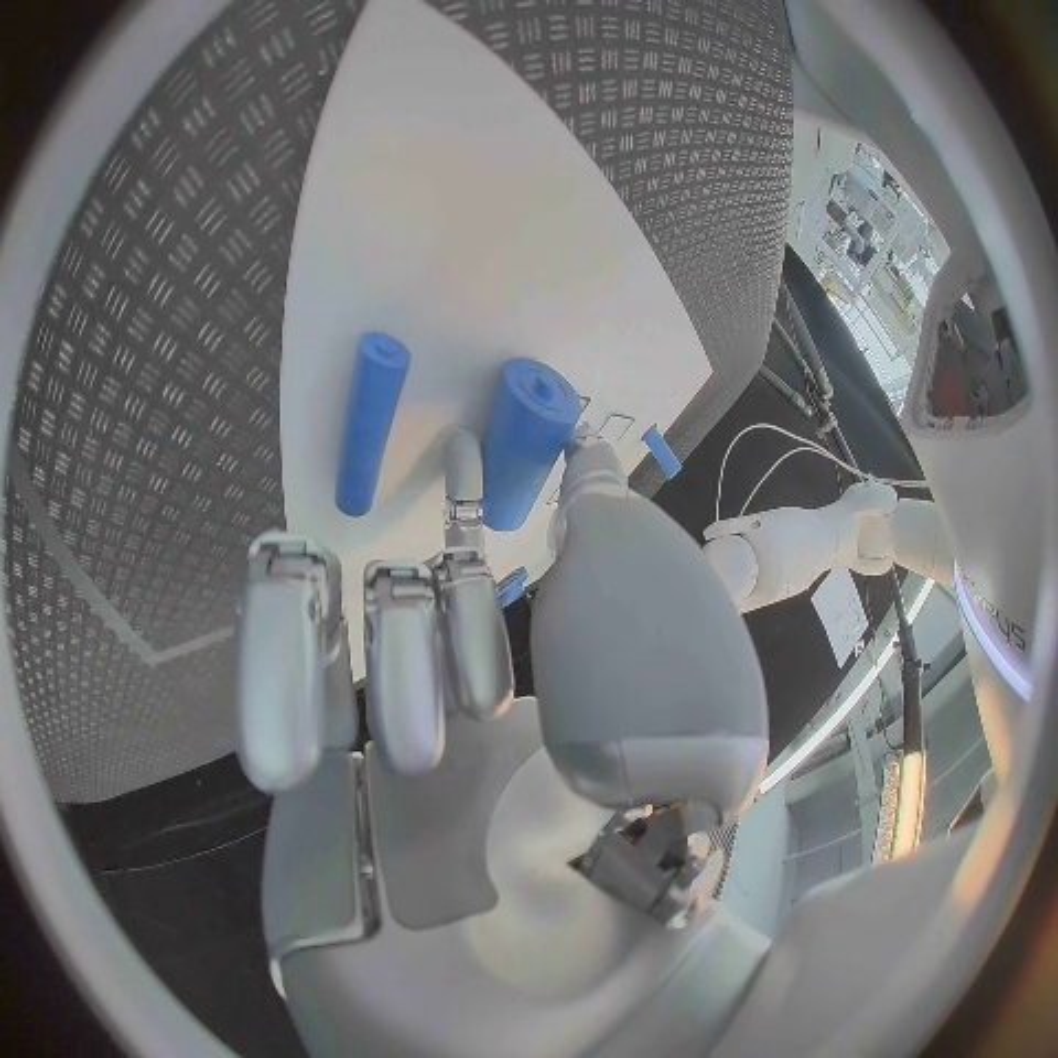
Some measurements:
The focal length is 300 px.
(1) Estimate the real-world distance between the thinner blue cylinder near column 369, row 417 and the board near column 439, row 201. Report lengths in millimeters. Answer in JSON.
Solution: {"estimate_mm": 49}
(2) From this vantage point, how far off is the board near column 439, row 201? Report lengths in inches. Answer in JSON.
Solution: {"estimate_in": 2.1}
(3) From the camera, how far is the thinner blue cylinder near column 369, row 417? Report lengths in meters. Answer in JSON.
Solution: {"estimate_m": 0.072}
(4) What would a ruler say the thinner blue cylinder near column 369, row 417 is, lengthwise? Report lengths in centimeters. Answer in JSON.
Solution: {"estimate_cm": 4.8}
